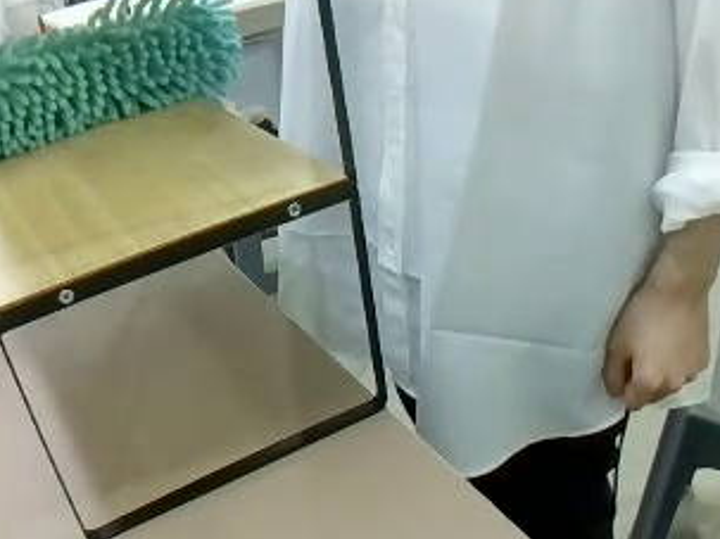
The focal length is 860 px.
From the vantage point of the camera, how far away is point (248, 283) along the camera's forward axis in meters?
0.710

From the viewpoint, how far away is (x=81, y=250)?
0.431m

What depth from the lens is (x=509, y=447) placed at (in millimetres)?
728

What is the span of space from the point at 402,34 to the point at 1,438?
0.414m

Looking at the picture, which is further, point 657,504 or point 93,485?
point 657,504

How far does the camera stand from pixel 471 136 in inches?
23.37

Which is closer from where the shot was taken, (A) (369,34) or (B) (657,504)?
(A) (369,34)

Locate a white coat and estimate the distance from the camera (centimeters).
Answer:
[578, 46], 53.9 centimeters

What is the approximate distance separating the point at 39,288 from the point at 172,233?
75 millimetres

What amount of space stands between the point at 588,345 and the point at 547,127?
0.195 m

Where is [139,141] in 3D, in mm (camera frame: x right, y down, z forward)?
(-152, -90, 575)

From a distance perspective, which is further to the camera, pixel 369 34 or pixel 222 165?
pixel 369 34

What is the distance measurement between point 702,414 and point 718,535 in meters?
0.352

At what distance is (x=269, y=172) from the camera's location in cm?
49.1

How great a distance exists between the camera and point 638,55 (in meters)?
0.544

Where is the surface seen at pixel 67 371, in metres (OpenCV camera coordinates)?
(-0.225, 0.076, 0.628)

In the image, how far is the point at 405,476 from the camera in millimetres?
490

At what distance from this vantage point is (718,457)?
3.857 ft
